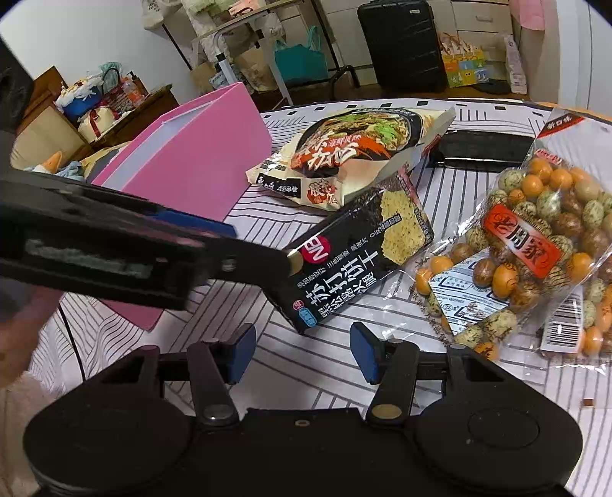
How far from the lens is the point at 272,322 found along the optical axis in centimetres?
20.6

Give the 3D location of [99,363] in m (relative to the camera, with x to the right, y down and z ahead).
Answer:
(-0.224, 0.108, 0.247)

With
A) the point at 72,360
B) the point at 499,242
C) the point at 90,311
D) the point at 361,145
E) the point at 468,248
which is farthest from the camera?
the point at 90,311

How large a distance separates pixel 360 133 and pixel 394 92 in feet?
4.59

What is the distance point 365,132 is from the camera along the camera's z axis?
0.643ft

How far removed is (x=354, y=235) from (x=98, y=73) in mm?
1596

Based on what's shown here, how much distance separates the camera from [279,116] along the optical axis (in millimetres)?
449

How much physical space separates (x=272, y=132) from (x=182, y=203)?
24.1 cm

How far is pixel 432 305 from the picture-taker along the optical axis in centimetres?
15.0

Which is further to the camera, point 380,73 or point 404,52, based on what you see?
point 380,73

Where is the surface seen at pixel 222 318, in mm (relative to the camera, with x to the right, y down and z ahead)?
(-63, 42, 222)

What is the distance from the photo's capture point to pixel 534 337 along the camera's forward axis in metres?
0.13

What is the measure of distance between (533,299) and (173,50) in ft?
6.96

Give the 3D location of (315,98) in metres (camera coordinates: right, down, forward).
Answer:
(0.075, -0.857, 1.280)

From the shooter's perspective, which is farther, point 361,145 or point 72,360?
point 72,360

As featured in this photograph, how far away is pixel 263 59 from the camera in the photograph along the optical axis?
1189mm

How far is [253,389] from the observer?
0.18 metres

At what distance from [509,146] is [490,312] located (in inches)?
7.58

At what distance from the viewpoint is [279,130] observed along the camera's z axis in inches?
16.21

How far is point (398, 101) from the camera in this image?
35.0 cm

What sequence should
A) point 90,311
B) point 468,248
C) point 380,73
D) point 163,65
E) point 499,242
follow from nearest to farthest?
point 499,242, point 468,248, point 90,311, point 380,73, point 163,65

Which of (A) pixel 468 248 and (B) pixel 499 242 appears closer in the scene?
(B) pixel 499 242
